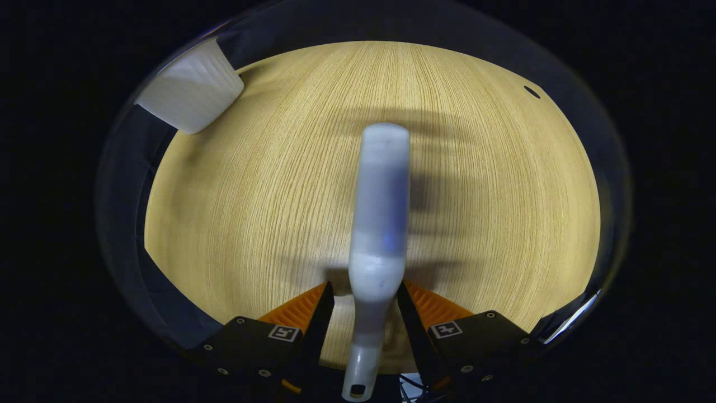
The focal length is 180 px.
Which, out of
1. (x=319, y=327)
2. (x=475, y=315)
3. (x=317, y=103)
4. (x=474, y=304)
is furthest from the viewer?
(x=317, y=103)

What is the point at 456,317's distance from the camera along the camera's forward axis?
0.069 meters

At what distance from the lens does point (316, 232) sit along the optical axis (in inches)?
5.54

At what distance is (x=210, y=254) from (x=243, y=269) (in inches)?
2.33

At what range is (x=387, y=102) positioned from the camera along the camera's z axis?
153 mm

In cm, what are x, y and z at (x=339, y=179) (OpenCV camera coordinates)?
(-1.6, -2.4, 14.5)

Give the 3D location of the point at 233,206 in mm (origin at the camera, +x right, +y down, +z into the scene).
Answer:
(-130, 0, 153)

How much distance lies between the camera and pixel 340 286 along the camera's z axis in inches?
5.25

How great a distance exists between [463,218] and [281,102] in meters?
0.241

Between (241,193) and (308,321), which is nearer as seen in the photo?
(308,321)

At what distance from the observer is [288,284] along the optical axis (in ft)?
0.449

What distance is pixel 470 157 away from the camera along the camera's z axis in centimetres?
13.6

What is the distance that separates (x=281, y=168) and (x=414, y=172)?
0.119 meters

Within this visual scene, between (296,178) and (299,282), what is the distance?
0.103 metres

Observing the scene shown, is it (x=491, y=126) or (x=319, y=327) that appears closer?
(x=319, y=327)

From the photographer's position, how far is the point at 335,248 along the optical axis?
138 millimetres

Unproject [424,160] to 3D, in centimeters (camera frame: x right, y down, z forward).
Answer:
(5.6, -4.3, 14.0)

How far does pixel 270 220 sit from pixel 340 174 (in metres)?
0.077

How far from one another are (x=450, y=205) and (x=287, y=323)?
0.148m

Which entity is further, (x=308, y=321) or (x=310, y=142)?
(x=310, y=142)

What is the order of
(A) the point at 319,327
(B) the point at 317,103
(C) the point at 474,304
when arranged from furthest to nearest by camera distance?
1. (B) the point at 317,103
2. (C) the point at 474,304
3. (A) the point at 319,327

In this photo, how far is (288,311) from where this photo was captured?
3.28 inches

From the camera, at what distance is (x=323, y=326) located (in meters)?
0.091
